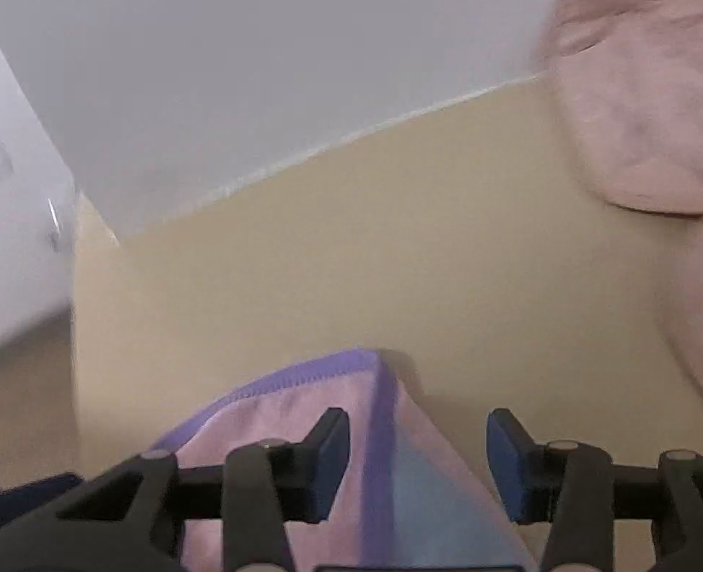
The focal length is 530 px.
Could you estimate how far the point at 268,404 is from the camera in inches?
8.81

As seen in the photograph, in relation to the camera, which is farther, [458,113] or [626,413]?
[458,113]

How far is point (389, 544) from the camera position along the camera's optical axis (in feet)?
0.576

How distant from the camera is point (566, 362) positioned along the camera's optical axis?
205 mm

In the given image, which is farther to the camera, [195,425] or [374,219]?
[374,219]

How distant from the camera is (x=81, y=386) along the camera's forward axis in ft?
0.841

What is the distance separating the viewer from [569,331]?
0.700 feet

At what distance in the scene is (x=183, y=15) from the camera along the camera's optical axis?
0.905 feet

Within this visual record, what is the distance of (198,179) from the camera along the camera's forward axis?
0.341 metres

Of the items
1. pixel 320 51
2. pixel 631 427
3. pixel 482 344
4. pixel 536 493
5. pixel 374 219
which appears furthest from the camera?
pixel 320 51

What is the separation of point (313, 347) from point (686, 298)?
0.166 meters

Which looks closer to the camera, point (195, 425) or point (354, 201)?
point (195, 425)

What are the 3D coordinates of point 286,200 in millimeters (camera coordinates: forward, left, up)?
(307, 38, 49)

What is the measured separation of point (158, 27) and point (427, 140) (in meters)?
0.177

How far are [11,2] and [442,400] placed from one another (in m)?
0.309

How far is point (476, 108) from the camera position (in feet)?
1.064

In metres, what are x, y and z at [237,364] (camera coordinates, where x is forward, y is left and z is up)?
(0.243, 0.053, -0.036)

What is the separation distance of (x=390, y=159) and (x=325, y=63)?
86mm

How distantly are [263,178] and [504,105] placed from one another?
0.159 m

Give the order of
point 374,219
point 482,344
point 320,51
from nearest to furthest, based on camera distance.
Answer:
point 482,344 → point 374,219 → point 320,51

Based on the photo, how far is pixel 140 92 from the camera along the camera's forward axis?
0.300 metres

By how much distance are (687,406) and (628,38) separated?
10.94 inches

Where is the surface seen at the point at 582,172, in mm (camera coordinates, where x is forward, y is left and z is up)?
(265, -123, 62)
